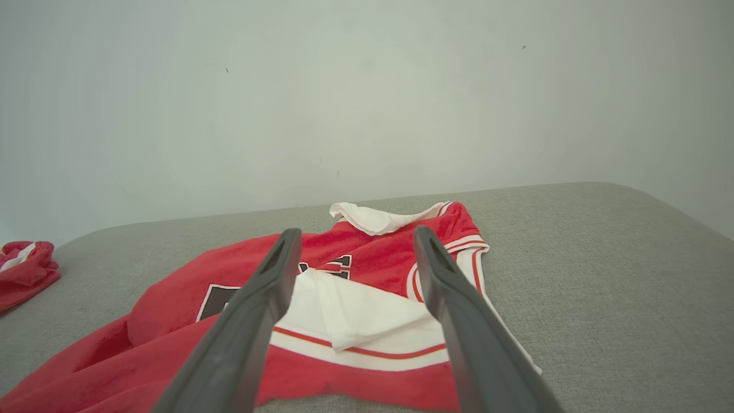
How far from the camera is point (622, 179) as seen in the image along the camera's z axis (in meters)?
0.57

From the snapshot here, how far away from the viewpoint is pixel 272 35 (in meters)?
0.52

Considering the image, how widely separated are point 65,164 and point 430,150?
3.075 ft

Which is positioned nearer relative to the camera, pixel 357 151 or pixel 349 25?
pixel 349 25

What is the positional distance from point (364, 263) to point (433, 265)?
189 millimetres

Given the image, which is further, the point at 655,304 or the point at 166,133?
the point at 166,133

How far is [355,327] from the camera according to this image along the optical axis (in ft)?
0.67

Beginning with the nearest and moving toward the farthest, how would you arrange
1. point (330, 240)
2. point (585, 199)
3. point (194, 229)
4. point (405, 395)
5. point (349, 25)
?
point (405, 395), point (330, 240), point (585, 199), point (194, 229), point (349, 25)

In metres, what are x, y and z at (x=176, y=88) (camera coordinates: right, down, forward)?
(-0.409, -0.302, 0.583)

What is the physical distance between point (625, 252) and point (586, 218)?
0.07m

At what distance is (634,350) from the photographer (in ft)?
0.60

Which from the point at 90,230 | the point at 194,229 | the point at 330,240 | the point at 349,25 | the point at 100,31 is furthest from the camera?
the point at 90,230

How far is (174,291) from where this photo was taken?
252 millimetres

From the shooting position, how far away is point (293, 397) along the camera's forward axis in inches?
7.40

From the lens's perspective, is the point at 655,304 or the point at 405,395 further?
the point at 655,304

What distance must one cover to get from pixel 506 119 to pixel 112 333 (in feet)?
2.16

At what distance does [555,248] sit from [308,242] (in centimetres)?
26.7

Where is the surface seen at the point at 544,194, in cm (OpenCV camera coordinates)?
(25.6, -5.1, 40.0)

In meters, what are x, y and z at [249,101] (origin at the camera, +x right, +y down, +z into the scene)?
(-0.248, -0.267, 0.581)

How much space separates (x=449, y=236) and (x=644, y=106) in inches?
20.92

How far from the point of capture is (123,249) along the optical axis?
0.43 m

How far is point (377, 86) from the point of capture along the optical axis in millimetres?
542

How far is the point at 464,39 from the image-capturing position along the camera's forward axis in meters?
0.49
